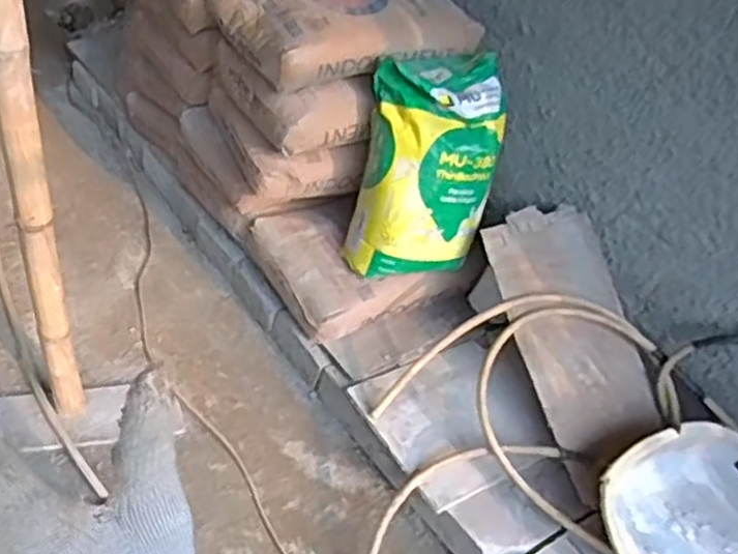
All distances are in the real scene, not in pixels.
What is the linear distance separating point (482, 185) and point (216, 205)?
27.22 inches

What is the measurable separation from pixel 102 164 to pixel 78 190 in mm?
126

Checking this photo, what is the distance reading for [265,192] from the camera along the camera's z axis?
6.013 ft

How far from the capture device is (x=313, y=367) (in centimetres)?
186.1

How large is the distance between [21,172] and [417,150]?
0.87 metres

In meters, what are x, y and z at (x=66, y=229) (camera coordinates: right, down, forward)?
(-0.902, -0.145, 2.204)

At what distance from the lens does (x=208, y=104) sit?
201.3cm

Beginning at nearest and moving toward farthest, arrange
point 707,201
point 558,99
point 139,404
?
point 139,404 → point 707,201 → point 558,99

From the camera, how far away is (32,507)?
337mm

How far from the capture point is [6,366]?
174.8 centimetres

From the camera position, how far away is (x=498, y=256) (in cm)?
183.0

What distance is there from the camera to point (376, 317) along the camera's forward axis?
1.86m

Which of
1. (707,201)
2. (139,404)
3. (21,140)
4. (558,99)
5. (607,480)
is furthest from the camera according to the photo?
(558,99)

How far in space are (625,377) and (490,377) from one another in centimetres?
30.6

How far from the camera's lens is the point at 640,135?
1855mm

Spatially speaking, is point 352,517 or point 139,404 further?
point 352,517

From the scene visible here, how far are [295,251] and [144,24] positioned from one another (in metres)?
0.88

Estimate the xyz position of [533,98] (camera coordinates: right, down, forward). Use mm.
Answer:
(400, -444, 2050)

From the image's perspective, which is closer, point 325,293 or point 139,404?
point 139,404

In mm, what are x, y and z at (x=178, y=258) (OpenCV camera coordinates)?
(-533, -53, 2108)

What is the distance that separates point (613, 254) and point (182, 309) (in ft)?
3.47

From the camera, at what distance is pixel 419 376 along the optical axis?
74.30 inches

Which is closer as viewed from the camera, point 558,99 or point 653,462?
point 653,462
